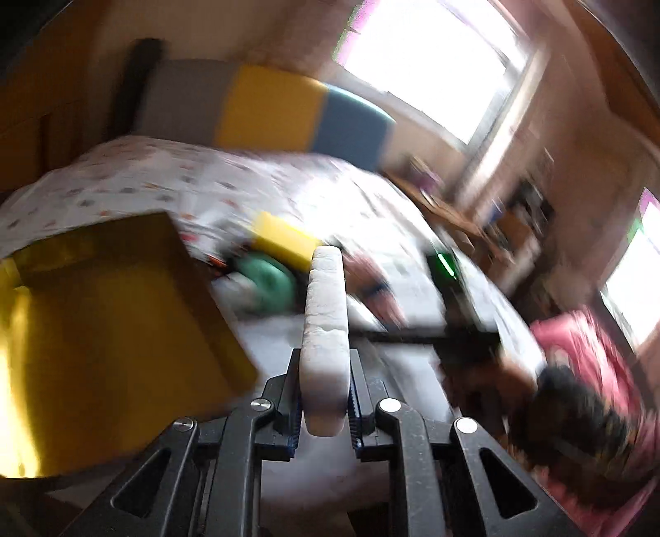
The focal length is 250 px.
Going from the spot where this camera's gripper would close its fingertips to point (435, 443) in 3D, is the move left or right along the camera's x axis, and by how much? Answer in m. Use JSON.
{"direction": "right", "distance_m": 0.034}

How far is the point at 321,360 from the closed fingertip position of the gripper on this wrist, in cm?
4.7

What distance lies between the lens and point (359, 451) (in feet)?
0.210

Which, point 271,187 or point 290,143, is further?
point 290,143

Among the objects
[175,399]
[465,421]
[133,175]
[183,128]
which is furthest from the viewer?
[183,128]

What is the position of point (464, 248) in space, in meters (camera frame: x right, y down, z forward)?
(0.799, -0.231, 1.276)

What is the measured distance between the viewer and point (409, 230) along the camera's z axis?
28.03 inches

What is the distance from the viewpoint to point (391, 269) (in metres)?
0.510

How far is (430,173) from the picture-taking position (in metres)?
1.374

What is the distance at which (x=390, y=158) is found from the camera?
1.405 m

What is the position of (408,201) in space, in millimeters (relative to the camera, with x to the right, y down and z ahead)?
(367, -382, 1023)

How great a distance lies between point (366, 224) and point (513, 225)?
70.57 inches

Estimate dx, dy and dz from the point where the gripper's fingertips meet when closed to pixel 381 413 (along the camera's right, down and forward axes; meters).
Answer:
(0.019, 0.005, -0.057)

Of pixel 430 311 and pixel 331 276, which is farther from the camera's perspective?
pixel 430 311

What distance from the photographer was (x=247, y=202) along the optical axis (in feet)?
1.597

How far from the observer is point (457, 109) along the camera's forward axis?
50.17 inches

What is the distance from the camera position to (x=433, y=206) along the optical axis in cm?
116.2

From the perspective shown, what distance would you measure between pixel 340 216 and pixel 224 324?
1.545 feet

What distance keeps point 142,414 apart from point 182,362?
68 millimetres

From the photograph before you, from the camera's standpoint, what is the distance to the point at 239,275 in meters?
0.284

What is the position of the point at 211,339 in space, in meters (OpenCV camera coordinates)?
(-0.115, 0.052, 0.239)

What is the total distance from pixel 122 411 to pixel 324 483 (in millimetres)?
188

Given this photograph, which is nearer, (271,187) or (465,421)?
(465,421)

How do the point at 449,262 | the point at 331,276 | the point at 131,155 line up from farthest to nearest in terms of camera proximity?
the point at 131,155
the point at 449,262
the point at 331,276

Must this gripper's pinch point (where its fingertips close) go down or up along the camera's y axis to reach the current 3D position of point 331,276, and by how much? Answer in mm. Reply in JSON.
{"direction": "up", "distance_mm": 41}

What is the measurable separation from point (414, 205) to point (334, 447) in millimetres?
1150

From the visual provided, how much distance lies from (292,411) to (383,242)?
56.3 centimetres
